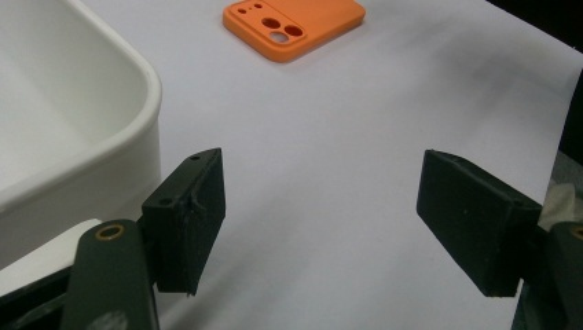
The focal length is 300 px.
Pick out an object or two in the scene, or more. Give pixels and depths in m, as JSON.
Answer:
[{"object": "case", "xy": [294, 25], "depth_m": 0.267}]

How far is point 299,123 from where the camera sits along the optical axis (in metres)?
0.21

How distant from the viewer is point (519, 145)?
264 mm

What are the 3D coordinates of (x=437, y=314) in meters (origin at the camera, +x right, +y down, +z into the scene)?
(0.078, 0.079, 0.156)

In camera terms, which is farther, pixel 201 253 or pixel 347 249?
pixel 347 249

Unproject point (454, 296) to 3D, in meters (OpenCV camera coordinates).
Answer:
(0.091, 0.073, 0.164)

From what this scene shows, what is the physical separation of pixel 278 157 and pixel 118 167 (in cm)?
12.6

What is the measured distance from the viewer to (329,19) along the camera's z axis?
29.0cm

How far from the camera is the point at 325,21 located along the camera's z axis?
28.6 centimetres

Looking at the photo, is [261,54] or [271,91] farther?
[261,54]

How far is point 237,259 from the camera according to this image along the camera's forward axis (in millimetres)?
147

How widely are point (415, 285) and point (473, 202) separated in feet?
0.33

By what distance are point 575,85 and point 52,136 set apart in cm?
51.5

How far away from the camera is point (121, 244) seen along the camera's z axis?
0.06 meters

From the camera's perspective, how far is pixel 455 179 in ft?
0.29

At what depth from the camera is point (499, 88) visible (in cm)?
31.2
